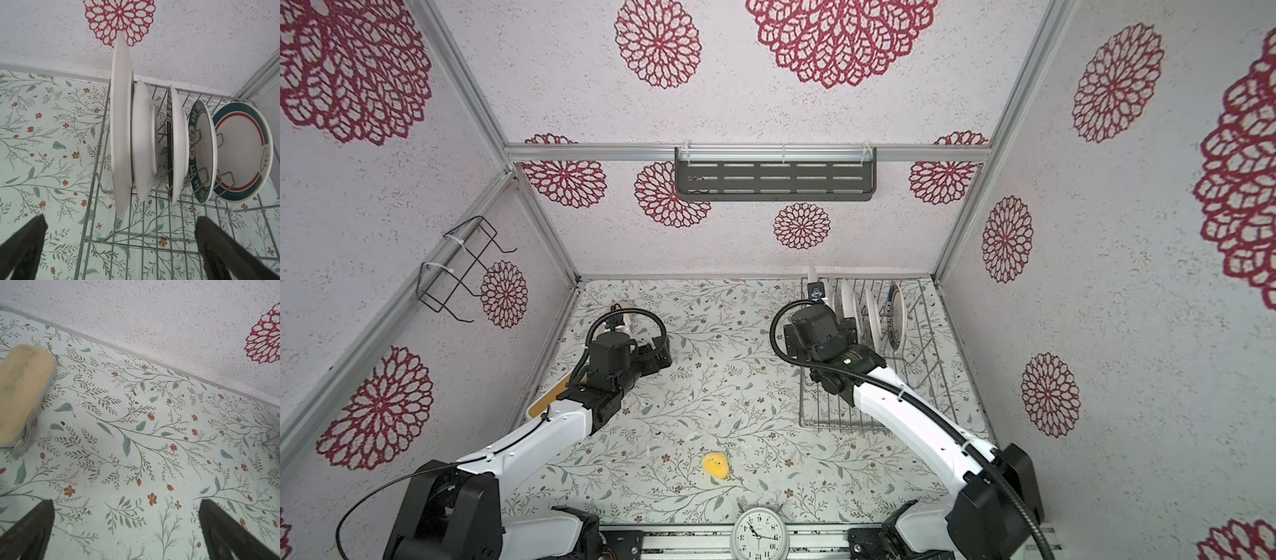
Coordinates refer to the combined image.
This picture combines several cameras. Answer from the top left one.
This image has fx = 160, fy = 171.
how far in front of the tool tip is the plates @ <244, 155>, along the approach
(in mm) 182 mm ahead.
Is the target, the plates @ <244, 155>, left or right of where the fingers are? I'd say right.
